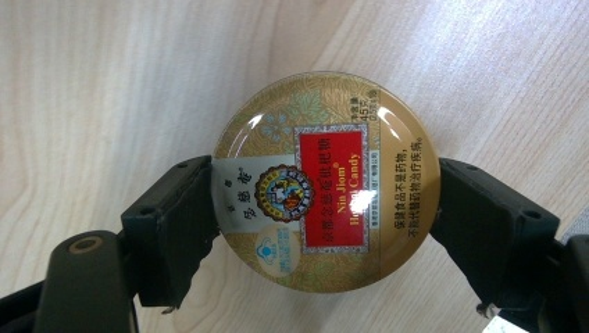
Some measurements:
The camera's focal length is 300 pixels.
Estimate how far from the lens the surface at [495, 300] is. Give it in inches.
around 2.7 inches
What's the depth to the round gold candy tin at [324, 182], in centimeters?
around 8.6 centimeters
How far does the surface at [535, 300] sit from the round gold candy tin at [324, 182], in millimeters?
around 56 millimeters
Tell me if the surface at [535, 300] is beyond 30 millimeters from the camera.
yes
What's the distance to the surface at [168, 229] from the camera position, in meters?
around 0.068 meters
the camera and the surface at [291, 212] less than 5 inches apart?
yes
